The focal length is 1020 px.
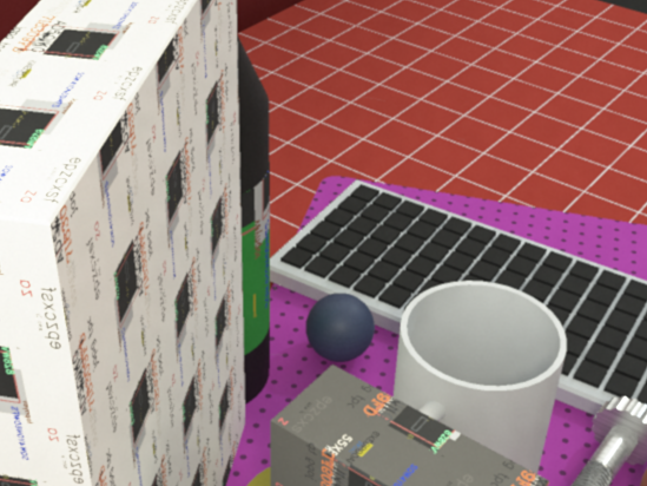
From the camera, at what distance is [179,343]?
0.410 metres

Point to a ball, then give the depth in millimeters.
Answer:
(339, 327), 610 millimeters

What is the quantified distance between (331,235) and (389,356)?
11.3cm

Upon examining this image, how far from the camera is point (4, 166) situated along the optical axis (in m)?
0.278

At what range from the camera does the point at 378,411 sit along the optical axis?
367 mm

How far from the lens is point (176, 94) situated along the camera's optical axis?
0.361 meters

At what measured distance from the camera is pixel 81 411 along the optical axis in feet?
0.982

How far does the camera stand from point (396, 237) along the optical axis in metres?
0.720

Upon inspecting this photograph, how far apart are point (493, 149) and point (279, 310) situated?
0.275 metres

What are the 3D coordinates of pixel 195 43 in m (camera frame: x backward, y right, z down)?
(-0.379, -0.048, -0.074)

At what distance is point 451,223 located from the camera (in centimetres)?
73.3

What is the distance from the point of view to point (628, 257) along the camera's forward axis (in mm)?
735

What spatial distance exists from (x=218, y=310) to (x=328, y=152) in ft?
1.248

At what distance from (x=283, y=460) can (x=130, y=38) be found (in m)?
0.159

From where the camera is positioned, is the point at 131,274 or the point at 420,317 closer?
the point at 131,274

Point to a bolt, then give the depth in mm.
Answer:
(619,444), 553 mm

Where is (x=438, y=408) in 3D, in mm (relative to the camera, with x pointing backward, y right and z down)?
(-478, 54, 78)
